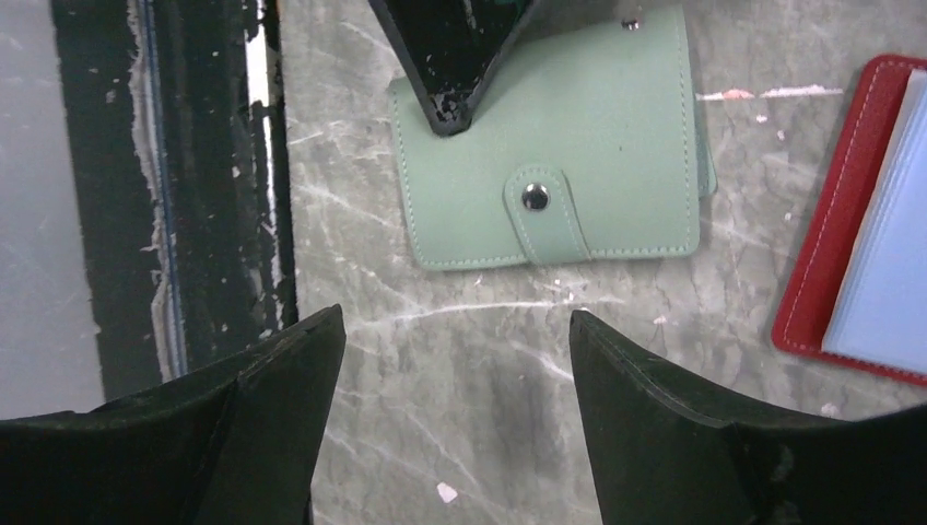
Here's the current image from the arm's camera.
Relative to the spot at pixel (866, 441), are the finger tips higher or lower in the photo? Higher.
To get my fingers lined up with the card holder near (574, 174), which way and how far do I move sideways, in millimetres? Right 41 mm.
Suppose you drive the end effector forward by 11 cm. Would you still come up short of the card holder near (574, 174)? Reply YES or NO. NO.
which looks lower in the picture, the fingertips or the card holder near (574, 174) The fingertips.
